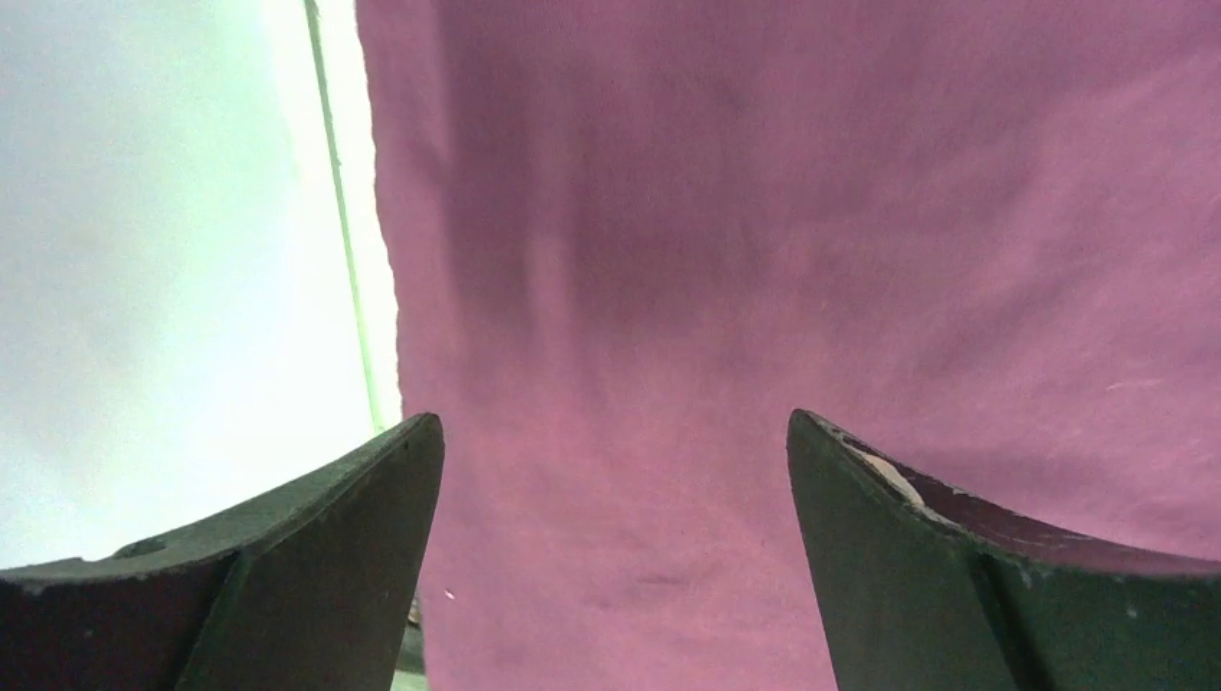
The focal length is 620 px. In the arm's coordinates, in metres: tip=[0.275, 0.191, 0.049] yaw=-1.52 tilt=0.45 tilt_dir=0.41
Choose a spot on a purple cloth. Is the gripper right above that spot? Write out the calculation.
Purple cloth: pixel (850, 209)
Spot straight below the gripper: (635, 350)
Error right in the picture: about 0.055 m
Error up in the picture: about 0.043 m
Picture right, in the arm's axes = (cos(yaw), sin(yaw)) = (cos(-1.52), sin(-1.52)) = (0.051, -0.999)
Picture up, in the arm's axes = (-sin(yaw), cos(yaw)) = (0.999, 0.051)
Move = error right * picture right + error up * picture up = 0.055 * (0.051, -0.999) + 0.043 * (0.999, 0.051) = (0.046, -0.053) m
Goal = tip + move = (0.275, 0.191) + (0.046, -0.053) = (0.321, 0.138) m
Length of the move = sqrt(0.046^2 + (-0.053)^2) = 0.070 m
Lined up (within 0.02 m)? 0.070 >= 0.02, so no
